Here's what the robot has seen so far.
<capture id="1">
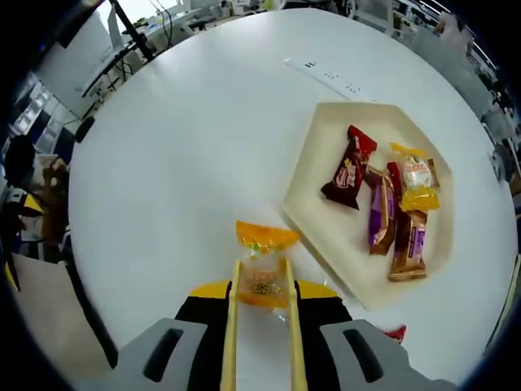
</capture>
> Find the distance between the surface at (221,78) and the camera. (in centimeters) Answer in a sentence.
In this image, the depth of the surface at (221,78) is roughly 22.4 cm.
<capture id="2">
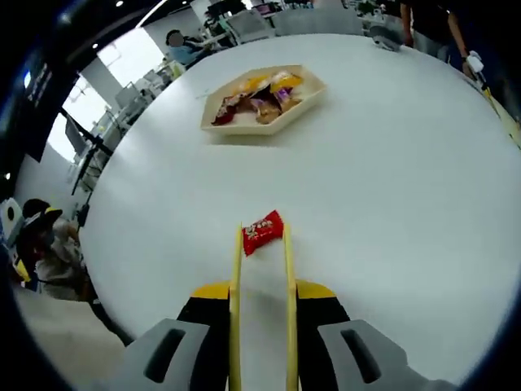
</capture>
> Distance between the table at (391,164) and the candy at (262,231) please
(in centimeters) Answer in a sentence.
The straight-line distance between the table at (391,164) and the candy at (262,231) is 15.9 cm.
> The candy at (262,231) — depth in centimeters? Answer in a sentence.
The camera sees the candy at (262,231) at a depth of 15.3 cm.
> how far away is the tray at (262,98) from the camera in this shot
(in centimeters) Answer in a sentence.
Along the camera's viewing axis, the tray at (262,98) is 22.7 cm out.
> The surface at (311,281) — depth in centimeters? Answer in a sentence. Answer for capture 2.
The estimated depth of the surface at (311,281) from the camera is 13.0 cm.
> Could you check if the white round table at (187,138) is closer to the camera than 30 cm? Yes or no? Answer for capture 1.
Yes.
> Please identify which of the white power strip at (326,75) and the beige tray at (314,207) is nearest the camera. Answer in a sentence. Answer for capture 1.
Comparing how far the white power strip at (326,75) and the beige tray at (314,207) are from the camera, the nearer is the beige tray.
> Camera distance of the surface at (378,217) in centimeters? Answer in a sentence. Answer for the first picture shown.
The estimated depth of the surface at (378,217) from the camera is 12.2 cm.
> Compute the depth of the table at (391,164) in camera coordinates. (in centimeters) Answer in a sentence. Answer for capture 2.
Along the camera's viewing axis, the table at (391,164) is 14.9 cm out.
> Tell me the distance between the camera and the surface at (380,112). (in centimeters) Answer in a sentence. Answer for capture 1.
The distance between the camera and the surface at (380,112) comes out to 14.9 cm.
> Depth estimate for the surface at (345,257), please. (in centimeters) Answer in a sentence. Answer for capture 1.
In camera coordinates, the surface at (345,257) has a depth of 13.4 cm.
